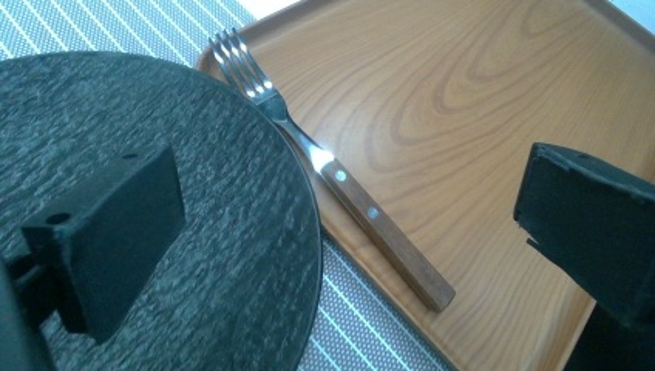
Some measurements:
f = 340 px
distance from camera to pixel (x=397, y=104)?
22.8cm

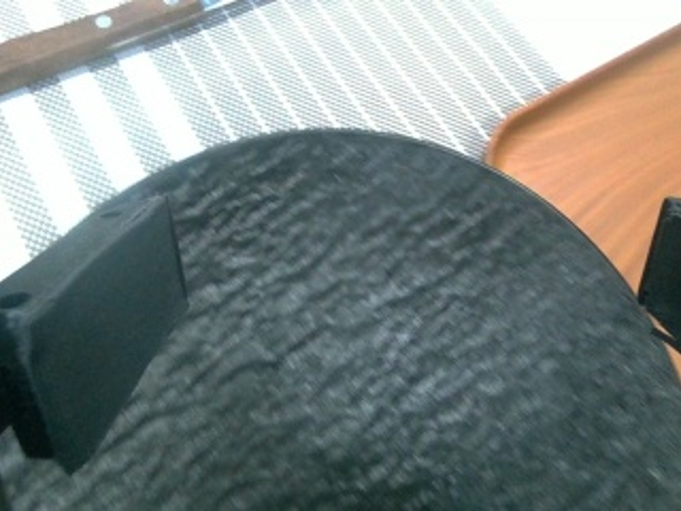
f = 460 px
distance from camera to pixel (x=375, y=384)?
14.1cm

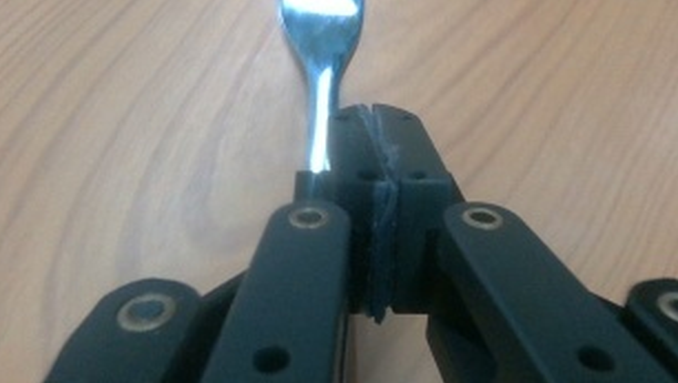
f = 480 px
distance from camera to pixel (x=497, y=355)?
6.3cm

